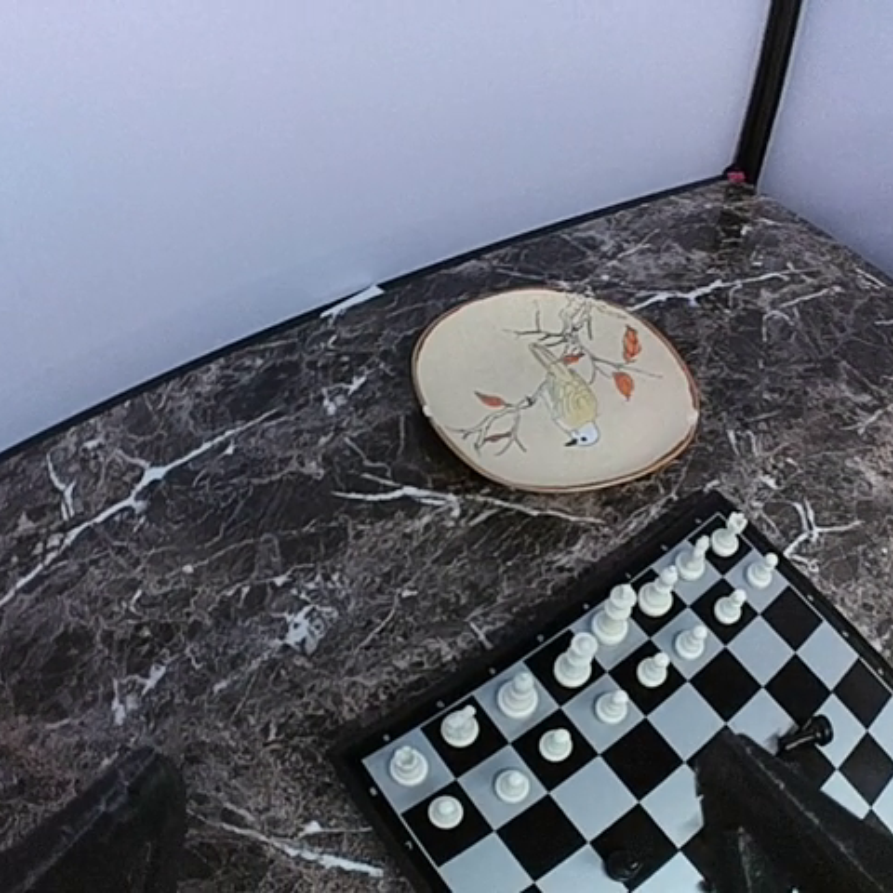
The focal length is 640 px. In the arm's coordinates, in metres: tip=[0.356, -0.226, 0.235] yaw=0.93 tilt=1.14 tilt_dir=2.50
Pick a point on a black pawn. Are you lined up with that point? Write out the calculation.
Black pawn: pixel (624, 864)
Where the gripper would land if lowered vertically: (438, 870)
Error right in the picture ≈ 0.085 m
Error up in the picture ≈ -0.003 m
Picture right, in the arm's axes = (cos(yaw), sin(yaw)) = (cos(0.93), sin(0.93)) = (0.598, 0.802)
Picture up, in the arm's axes = (-sin(yaw), cos(yaw)) = (-0.802, 0.598)
Move = error right × picture right + error up × picture up = 0.085 × (0.598, 0.802) + (-0.003) × (-0.802, 0.598) = (0.053, 0.066) m
Goal = tip + move = (0.356, -0.226) + (0.053, 0.066) = (0.409, -0.160) m
Length of the move = √(0.053² + 0.066²) = 0.085 m
Lined up (within 0.02 m)? 0.085 ≥ 0.02, so no
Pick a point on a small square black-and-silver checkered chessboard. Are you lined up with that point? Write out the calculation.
Small square black-and-silver checkered chessboard: pixel (776, 668)
Where the gripper would land if lowered vertically: (438, 870)
Error right in the picture ≈ 0.186 m
Error up in the picture ≈ 0.089 m
Picture right, in the arm's axes = (cos(yaw), sin(yaw)) = (cos(0.93), sin(0.93)) = (0.598, 0.802)
Picture up, in the arm's axes = (-sin(yaw), cos(yaw)) = (-0.802, 0.598)
Move = error right × picture right + error up × picture up = 0.186 × (0.598, 0.802) + 0.089 × (-0.802, 0.598) = (0.040, 0.202) m
Goal = tip + move = (0.356, -0.226) + (0.040, 0.202) = (0.396, -0.024) m
Length of the move = √(0.040² + 0.202²) = 0.206 m
Lined up (within 0.02 m)? 0.206 ≥ 0.02, so no
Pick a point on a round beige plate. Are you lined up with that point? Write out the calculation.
Round beige plate: pixel (549, 389)
Where the gripper would land if lowered vertically: (438, 870)
Error right in the picture ≈ 0.081 m
Error up in the picture ≈ 0.305 m
Picture right, in the arm's axes = (cos(yaw), sin(yaw)) = (cos(0.93), sin(0.93)) = (0.598, 0.802)
Picture up, in the arm's axes = (-sin(yaw), cos(yaw)) = (-0.802, 0.598)
Move = error right × picture right + error up × picture up = 0.081 × (0.598, 0.802) + 0.305 × (-0.802, 0.598) = (-0.196, 0.247) m
Goal = tip + move = (0.356, -0.226) + (-0.196, 0.247) = (0.160, 0.021) m
Length of the move = √((-0.196)² + 0.247²) = 0.315 m
Lined up (within 0.02 m)? 0.315 ≥ 0.02, so no
